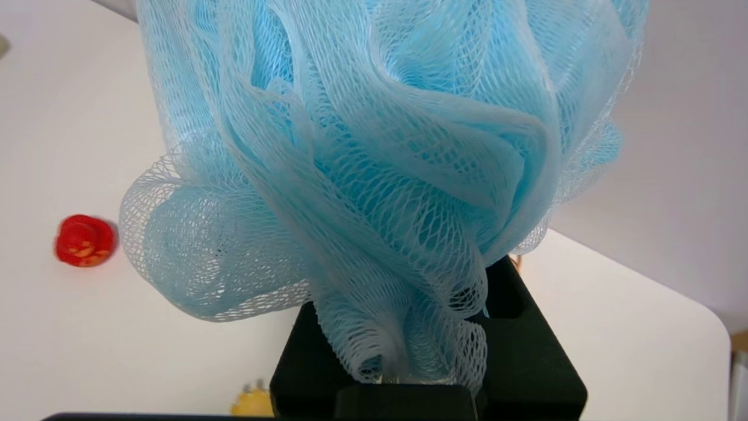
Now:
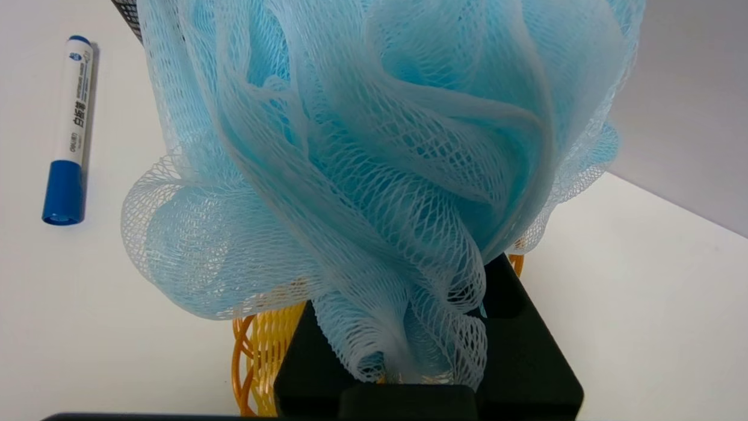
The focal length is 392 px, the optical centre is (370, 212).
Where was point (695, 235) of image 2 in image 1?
[612, 273]
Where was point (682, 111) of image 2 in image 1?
[595, 200]
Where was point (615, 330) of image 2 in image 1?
[569, 330]
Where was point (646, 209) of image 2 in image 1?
[583, 258]
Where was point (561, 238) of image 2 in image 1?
[534, 274]
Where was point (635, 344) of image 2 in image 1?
[581, 337]
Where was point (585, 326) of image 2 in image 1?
[551, 327]
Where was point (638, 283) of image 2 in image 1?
[581, 302]
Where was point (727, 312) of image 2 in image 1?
[632, 319]
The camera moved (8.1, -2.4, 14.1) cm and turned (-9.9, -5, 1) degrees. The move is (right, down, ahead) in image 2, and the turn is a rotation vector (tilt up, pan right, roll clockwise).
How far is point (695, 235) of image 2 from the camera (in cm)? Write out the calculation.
Match in image 1: (612, 273)
Lens distortion: small
Corrected for the turn = (612, 273) rotated by (9.9, 5, -1) degrees = (659, 202)
Parallax in x = 659 - 695 = -36 px
Pixels from centre = 659 - 370 = 289 px
Depth = (focal length × move right - pixels from centre × move ahead) / parallax = (392 × 8.1 - 289 × 14.1) / (-36) = (3175.2 - 4074.9) / (-36) = -899.7 / (-36) = 25.0 cm
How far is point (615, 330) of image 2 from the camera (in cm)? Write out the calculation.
Match in image 1: (569, 330)
Lens distortion: small
Corrected for the turn = (569, 330) rotated by (9.9, 5, -1) degrees = (607, 259)
Parallax in y = 259 - 330 = -71 px
Pixels from centre = 259 - 212 = 47 px
Depth = (focal length × move down - pixels from centre × move ahead) / parallax = (392 × (-2.4) - 47 × 14.1) / (-71) = (-940.8 - 662.7) / (-71) = -1603.5 / (-71) = 22.6 cm
